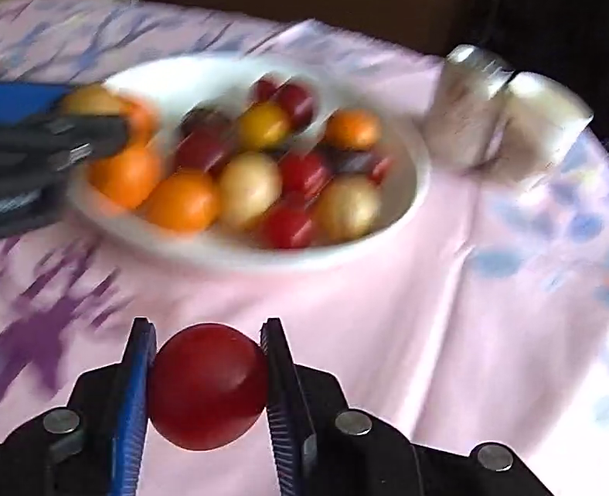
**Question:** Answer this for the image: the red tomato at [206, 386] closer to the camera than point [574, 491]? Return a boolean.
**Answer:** True

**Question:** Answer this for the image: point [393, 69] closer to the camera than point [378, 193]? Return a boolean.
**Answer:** False

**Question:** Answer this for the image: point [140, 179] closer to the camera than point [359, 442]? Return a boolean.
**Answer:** False

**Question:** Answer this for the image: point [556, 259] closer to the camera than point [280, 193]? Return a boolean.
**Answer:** False

